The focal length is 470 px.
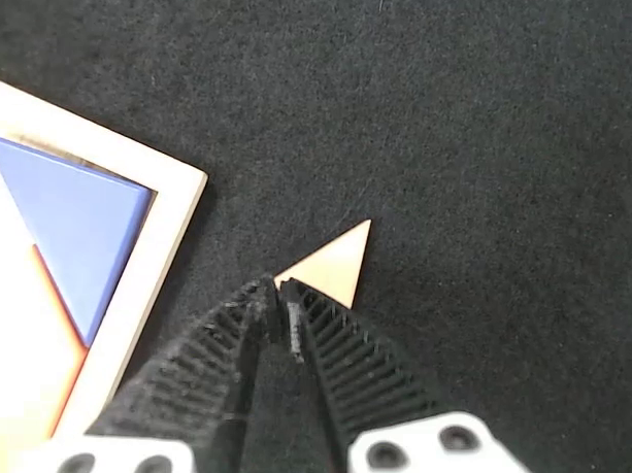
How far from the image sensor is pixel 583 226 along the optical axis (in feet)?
0.52

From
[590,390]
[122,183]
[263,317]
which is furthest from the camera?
[590,390]

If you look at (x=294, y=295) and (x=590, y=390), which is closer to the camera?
(x=294, y=295)

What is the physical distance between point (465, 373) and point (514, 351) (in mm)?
18

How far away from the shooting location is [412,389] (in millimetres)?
91

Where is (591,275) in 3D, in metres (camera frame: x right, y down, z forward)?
(0.093, 0.013, 0.159)

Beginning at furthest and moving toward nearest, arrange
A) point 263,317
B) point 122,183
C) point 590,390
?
1. point 590,390
2. point 122,183
3. point 263,317

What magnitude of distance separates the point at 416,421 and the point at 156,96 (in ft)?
0.39

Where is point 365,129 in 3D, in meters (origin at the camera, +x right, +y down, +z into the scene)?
(0.016, -0.035, 0.151)

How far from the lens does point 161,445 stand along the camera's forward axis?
0.250 feet

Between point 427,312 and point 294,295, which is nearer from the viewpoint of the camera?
point 294,295

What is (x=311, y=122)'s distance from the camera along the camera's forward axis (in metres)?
0.15

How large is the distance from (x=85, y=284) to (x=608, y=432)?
0.18m

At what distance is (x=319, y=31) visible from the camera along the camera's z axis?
149 millimetres

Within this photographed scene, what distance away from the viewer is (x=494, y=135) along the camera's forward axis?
0.15m

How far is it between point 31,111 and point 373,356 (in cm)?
12.3

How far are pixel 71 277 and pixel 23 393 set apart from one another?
3.8 cm

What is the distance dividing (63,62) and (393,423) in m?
0.14

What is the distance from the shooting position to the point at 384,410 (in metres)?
0.09

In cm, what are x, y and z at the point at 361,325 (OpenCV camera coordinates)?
(1.1, 2.1, 10.9)

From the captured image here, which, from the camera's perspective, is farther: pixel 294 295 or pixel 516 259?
pixel 516 259

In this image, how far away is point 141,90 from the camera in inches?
5.69

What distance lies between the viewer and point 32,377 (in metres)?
0.14
